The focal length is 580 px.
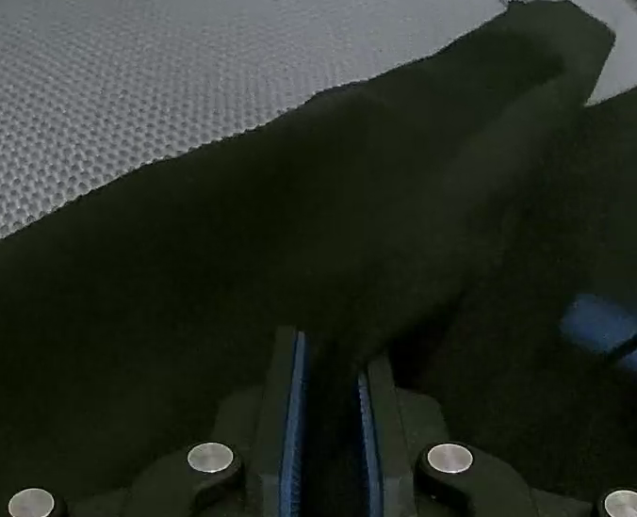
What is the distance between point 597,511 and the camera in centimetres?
7.0

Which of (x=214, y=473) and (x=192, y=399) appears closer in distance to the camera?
(x=214, y=473)

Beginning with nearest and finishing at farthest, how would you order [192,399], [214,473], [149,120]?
[214,473] → [192,399] → [149,120]

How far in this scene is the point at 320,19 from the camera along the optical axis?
329 mm

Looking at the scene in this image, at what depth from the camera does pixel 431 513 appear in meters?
0.07

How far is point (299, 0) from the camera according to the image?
0.34 meters

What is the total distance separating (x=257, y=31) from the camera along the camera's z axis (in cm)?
31.0

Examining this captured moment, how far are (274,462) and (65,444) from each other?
0.325 feet

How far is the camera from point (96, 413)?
0.16 meters

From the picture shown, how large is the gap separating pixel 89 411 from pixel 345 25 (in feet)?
0.87

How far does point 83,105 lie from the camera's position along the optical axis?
0.835 feet

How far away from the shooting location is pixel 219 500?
7.7 centimetres

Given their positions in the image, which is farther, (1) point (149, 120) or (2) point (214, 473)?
(1) point (149, 120)

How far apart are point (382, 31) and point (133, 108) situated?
0.16 meters

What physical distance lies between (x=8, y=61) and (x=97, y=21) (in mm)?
57

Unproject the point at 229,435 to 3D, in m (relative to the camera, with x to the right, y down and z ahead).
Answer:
(-0.014, 0.029, 0.092)

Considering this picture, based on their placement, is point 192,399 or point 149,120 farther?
point 149,120

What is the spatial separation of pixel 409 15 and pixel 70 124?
0.741 ft

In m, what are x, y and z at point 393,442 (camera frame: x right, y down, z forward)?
(0.011, 0.029, 0.087)

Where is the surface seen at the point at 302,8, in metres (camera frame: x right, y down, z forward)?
(-0.010, -0.151, 0.332)

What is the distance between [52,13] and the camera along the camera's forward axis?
0.28m

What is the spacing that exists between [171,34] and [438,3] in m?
0.19

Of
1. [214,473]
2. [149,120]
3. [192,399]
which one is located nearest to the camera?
[214,473]
